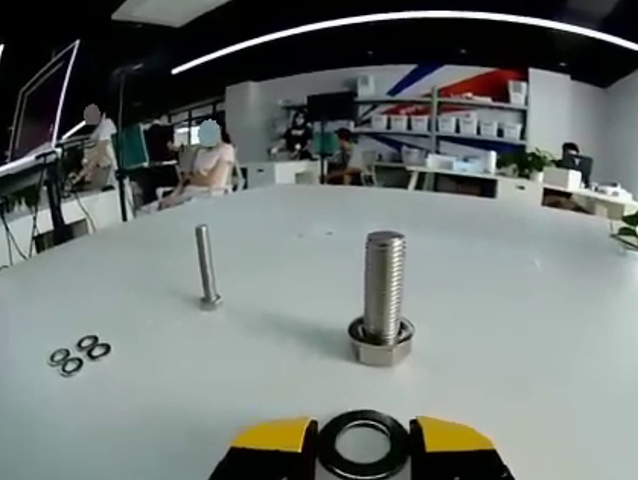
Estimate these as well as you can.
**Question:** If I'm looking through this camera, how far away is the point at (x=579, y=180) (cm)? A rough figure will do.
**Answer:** 186

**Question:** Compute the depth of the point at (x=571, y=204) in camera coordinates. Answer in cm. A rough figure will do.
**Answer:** 207

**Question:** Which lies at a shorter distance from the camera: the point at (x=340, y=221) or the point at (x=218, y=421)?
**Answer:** point at (x=218, y=421)

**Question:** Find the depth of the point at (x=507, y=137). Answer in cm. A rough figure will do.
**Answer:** 347

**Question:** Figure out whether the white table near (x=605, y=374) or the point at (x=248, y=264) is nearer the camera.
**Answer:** white table near (x=605, y=374)

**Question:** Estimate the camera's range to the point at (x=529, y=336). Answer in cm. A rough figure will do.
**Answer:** 18

